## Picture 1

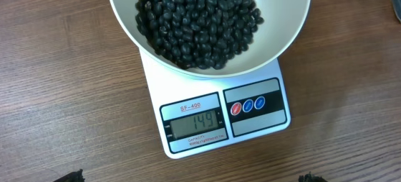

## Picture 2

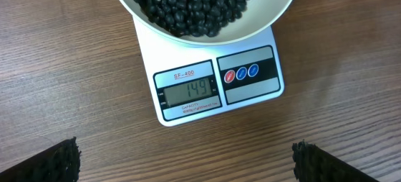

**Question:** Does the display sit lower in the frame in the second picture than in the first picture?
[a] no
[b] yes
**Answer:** [a]

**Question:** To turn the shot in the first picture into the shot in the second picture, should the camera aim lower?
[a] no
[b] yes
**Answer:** [b]

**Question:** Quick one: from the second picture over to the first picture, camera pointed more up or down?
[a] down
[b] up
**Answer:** [b]

